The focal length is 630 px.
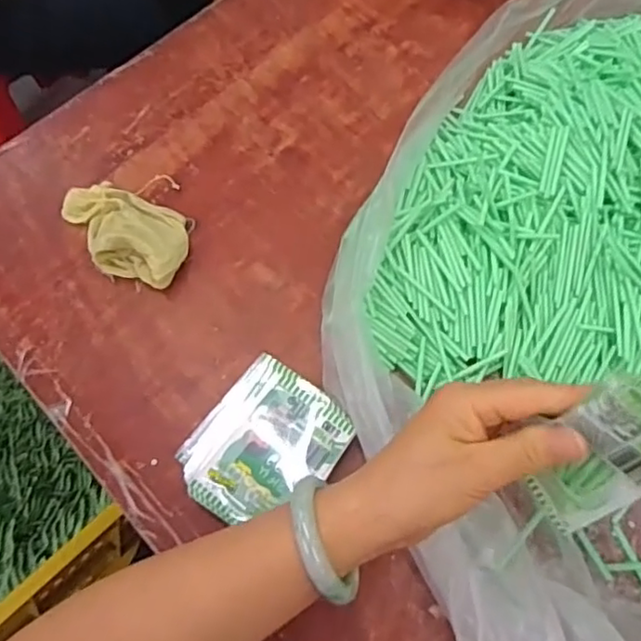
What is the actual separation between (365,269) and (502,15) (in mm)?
261

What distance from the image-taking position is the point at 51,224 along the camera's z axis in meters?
0.520

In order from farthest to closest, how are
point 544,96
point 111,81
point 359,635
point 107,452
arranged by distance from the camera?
1. point 111,81
2. point 544,96
3. point 107,452
4. point 359,635

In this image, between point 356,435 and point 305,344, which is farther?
point 305,344

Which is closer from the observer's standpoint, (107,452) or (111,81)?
(107,452)

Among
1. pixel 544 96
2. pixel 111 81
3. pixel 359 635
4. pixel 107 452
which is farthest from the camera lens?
pixel 111 81

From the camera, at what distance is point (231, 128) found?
0.556 metres

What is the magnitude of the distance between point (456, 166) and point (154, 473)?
333 mm

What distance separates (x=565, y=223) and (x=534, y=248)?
2.9cm

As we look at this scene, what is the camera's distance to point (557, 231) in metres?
0.465

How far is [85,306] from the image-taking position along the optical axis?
0.498 metres

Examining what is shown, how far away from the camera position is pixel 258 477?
0.429 m

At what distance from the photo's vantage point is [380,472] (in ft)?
1.094

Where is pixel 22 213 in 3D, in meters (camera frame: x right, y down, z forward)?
(-0.247, -0.089, 0.524)

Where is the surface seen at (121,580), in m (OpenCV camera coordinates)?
(-0.111, 0.145, 0.353)

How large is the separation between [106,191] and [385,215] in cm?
23.6

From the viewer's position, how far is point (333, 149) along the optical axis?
54.5 centimetres

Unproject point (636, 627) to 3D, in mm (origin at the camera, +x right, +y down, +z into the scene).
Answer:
(197, 191, 393)

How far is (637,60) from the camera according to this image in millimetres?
525

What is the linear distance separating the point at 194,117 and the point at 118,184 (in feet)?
0.303

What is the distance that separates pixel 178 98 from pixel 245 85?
61 millimetres

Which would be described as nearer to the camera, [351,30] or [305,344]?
[305,344]

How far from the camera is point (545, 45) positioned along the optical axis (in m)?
0.557
